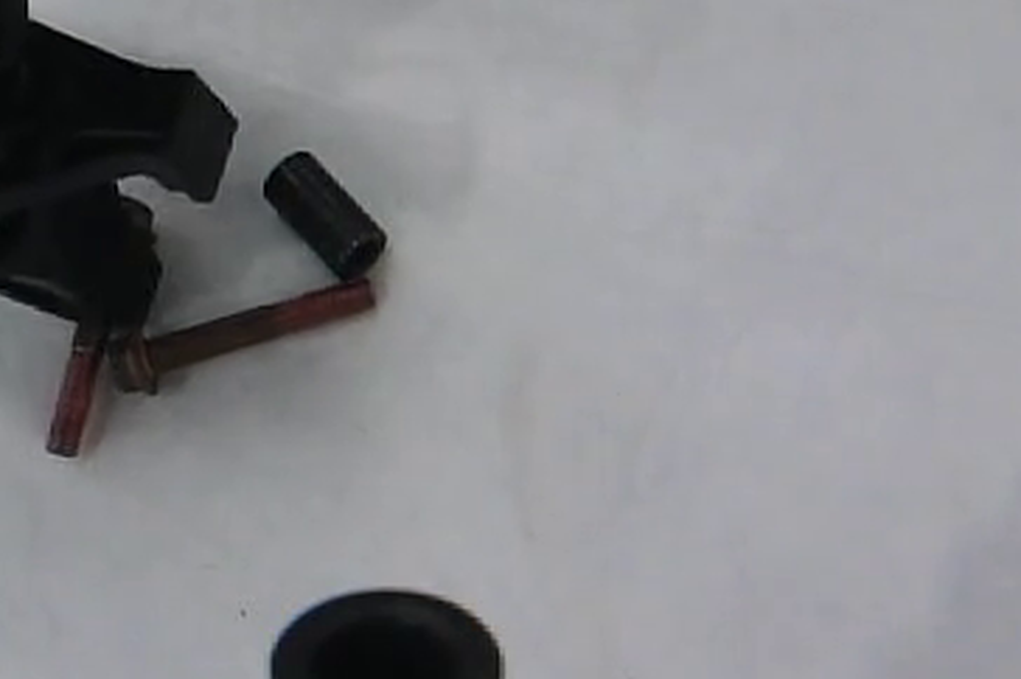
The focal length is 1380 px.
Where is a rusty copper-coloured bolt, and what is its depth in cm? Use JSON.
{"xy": [138, 360], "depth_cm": 37.9}
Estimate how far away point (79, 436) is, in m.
0.39
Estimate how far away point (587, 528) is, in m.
0.36
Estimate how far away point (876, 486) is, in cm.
34.6
